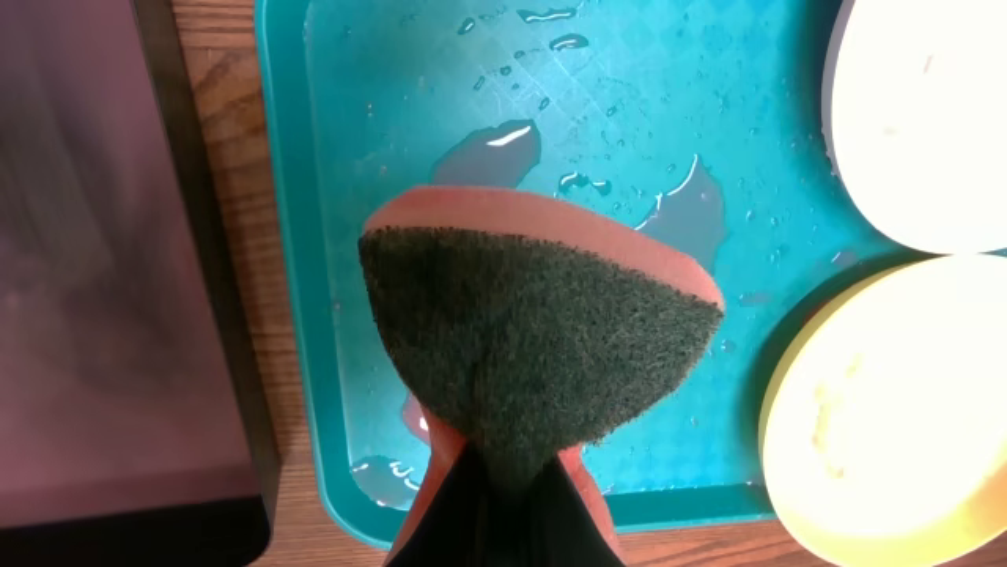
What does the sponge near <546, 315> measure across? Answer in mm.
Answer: 43 millimetres
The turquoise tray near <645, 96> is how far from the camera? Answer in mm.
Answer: 224 millimetres
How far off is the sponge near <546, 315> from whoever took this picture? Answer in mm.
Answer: 74 millimetres
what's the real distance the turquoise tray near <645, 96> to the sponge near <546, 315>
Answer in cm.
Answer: 18.2 centimetres
